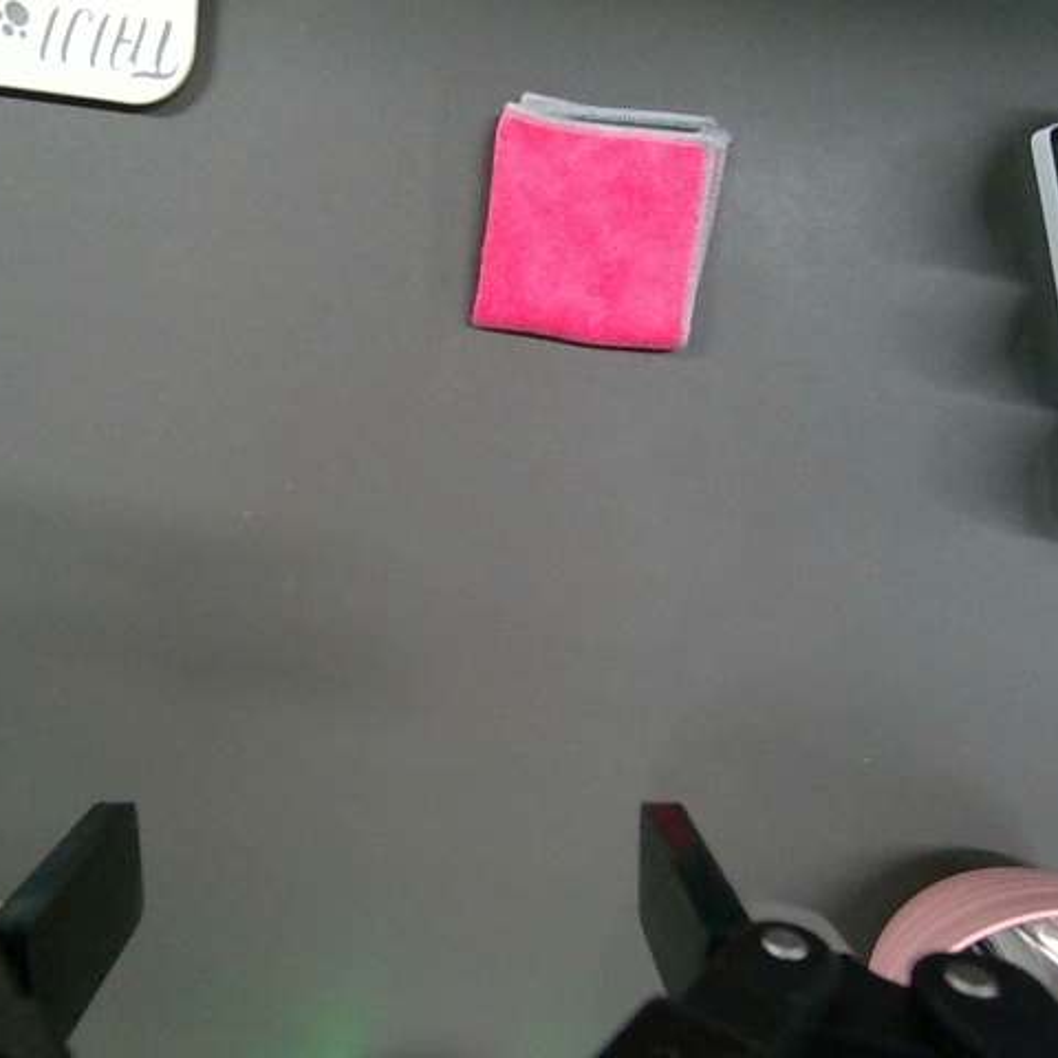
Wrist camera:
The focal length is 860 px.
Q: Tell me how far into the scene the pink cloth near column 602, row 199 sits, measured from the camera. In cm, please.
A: 46
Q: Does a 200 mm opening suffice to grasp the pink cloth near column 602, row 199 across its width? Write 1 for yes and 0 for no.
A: 1
